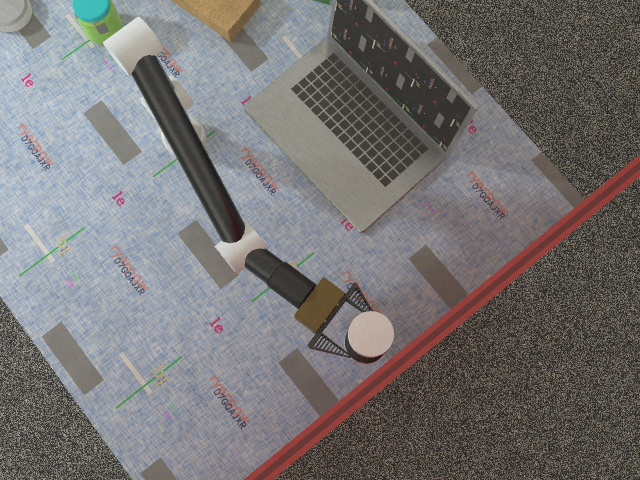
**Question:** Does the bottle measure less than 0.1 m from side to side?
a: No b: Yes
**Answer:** b

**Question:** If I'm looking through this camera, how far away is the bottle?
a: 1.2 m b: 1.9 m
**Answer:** a

